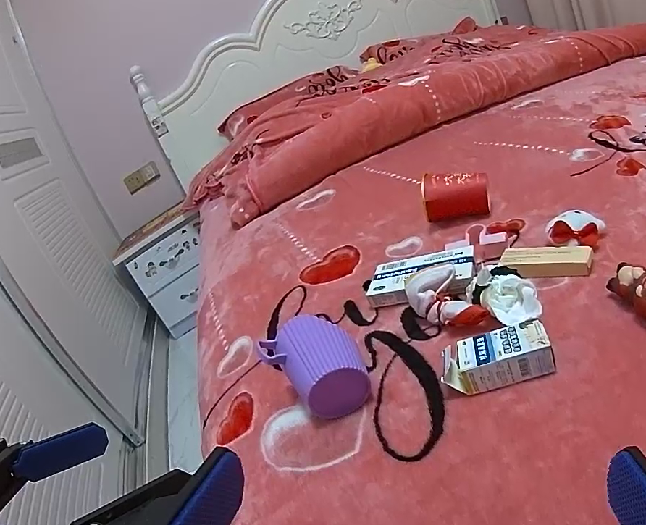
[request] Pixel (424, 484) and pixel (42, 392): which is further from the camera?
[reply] pixel (42, 392)
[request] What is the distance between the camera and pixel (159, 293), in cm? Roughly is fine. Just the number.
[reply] 183
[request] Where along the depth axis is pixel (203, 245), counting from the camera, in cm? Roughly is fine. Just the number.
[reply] 115
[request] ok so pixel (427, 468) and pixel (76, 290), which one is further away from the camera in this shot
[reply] pixel (76, 290)
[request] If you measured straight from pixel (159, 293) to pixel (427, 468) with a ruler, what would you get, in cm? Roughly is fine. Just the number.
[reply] 175
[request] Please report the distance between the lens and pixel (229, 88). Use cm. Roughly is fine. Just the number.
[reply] 198
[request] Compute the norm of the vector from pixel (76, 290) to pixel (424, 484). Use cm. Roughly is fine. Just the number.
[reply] 143
